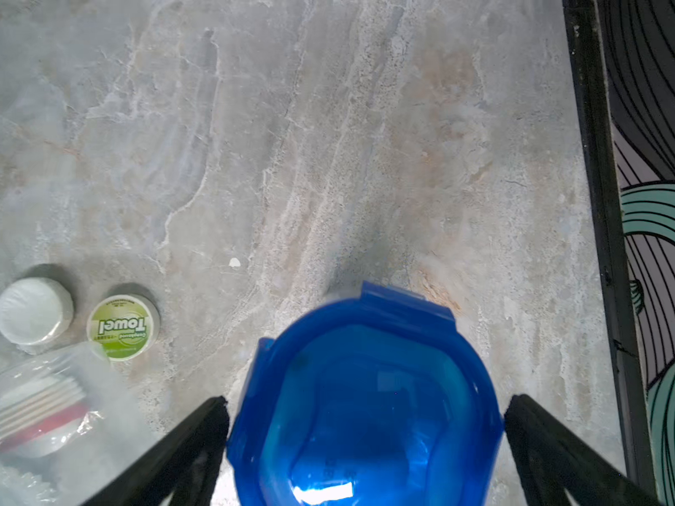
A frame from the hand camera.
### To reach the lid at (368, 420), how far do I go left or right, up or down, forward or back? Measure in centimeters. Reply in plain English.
The move that takes the tool tip to the lid at (368, 420), in its own frame, is 0.2 cm to the right, 0.1 cm down and 0.2 cm back.

